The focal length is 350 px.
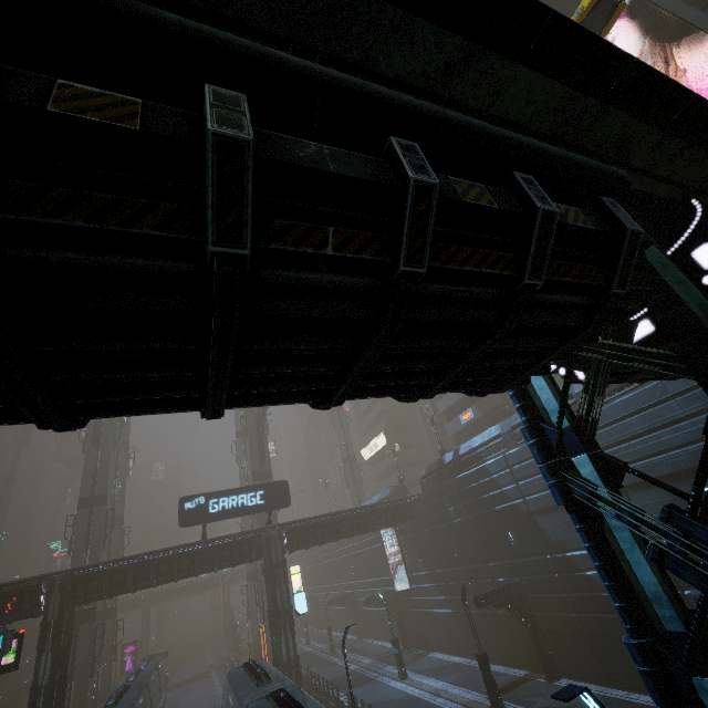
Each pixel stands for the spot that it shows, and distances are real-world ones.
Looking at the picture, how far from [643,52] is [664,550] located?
54458mm

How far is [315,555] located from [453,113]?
2651 inches

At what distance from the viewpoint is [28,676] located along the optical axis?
48.0m

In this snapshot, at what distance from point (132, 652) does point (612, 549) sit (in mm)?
66504

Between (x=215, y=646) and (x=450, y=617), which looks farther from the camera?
(x=215, y=646)

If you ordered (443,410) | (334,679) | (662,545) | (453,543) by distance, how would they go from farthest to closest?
(443,410) > (334,679) > (453,543) > (662,545)

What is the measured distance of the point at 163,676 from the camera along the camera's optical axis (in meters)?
35.3

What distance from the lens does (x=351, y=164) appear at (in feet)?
8.39

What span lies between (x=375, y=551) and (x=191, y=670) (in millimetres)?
47555

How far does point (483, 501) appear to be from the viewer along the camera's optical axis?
82.2 ft

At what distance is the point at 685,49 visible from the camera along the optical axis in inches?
1485

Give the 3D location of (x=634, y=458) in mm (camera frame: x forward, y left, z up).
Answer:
(16516, -13083, -4877)

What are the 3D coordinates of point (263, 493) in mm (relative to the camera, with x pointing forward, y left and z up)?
(26875, 6845, -10624)

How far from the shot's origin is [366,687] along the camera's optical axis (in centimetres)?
2684

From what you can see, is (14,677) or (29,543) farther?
(29,543)

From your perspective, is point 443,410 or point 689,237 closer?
point 689,237

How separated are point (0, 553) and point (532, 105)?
102765mm

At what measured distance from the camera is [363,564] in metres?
43.4

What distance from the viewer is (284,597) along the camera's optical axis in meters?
26.1

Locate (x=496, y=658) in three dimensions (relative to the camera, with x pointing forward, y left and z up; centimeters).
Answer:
(2450, -984, -2109)

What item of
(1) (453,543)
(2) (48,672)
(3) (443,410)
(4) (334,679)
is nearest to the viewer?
(2) (48,672)

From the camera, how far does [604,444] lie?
58.0ft

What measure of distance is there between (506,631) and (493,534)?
6081 millimetres
